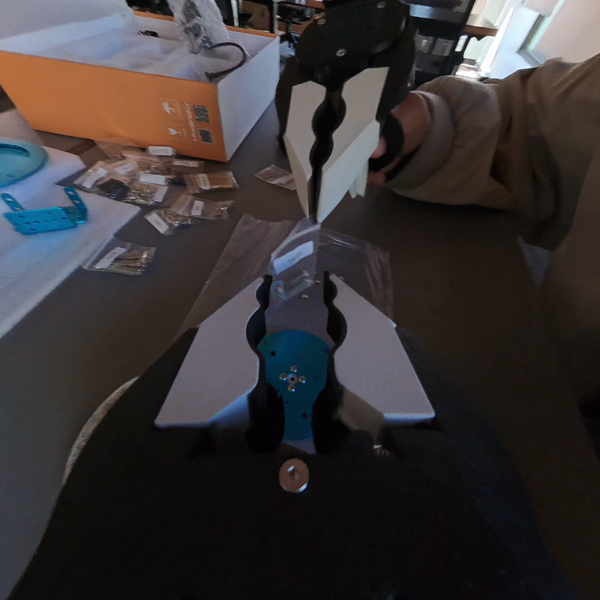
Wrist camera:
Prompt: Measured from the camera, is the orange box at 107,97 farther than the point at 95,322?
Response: yes

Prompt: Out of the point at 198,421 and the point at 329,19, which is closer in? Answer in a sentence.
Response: Of the two, the point at 198,421 and the point at 329,19, the one nearest the camera is the point at 198,421.

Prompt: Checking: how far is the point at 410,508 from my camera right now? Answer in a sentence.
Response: As far as I can tell, the point at 410,508 is 0.045 metres from the camera.

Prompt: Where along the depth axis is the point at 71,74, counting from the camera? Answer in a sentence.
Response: In camera coordinates, the point at 71,74 has a depth of 0.295 metres.

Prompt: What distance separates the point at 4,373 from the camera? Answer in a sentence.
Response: Looking through the camera, the point at 4,373 is about 0.172 metres away.

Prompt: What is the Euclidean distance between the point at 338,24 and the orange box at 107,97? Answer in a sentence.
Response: The point at 338,24 and the orange box at 107,97 are 0.303 metres apart.

